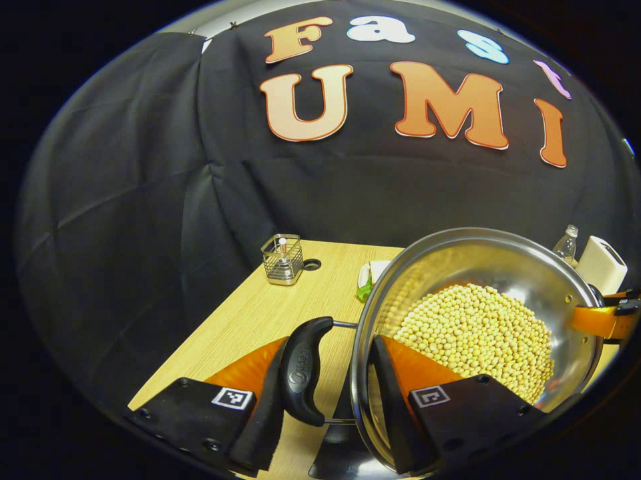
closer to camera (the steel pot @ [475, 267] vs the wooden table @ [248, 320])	The steel pot.
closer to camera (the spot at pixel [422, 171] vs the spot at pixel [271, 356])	The spot at pixel [271, 356].
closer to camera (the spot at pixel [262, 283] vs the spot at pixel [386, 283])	The spot at pixel [386, 283].
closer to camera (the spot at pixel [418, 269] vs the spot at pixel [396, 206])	The spot at pixel [418, 269].
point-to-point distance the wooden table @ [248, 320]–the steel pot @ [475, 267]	42.9 centimetres.
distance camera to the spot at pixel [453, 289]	19.5 centimetres.
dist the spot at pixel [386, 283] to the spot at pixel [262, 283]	45.8 centimetres.
